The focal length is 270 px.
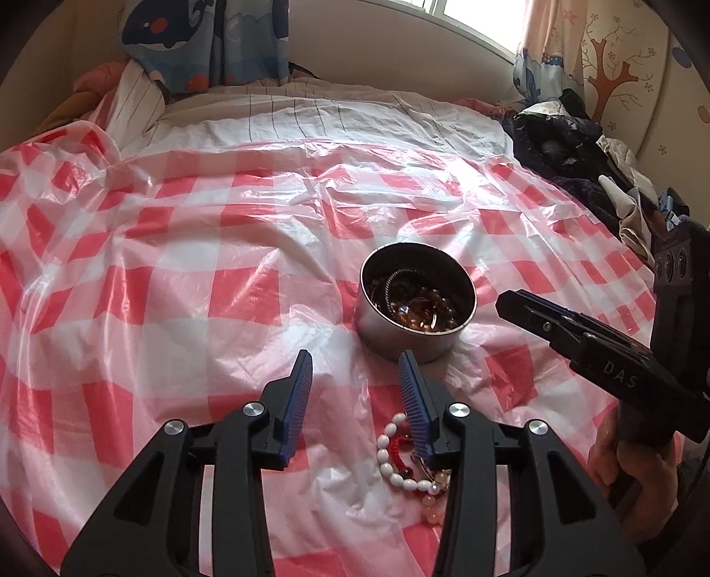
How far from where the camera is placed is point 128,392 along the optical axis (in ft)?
0.396

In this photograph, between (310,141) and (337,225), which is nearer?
(337,225)

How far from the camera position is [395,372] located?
0.675ft

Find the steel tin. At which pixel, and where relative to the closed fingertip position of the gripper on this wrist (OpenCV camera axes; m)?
[377,328], offset (0.019, -0.005, 0.070)

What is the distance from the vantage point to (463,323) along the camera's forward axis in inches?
8.13

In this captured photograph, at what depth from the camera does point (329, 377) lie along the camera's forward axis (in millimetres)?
175

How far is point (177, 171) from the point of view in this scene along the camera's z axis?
1.037ft

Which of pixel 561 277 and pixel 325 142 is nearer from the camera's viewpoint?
pixel 561 277

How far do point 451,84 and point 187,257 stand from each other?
3.992 feet

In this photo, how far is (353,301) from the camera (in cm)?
24.6

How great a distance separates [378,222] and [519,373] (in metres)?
0.225

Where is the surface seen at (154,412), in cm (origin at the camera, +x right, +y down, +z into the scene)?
(-12.5, 7.8, 12.5)

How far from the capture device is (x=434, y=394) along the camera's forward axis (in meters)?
0.088

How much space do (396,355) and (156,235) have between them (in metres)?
0.250

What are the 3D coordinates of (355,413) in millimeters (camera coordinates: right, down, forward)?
(2, 83, 168)

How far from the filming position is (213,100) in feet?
1.640

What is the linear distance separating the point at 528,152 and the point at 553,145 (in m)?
0.092
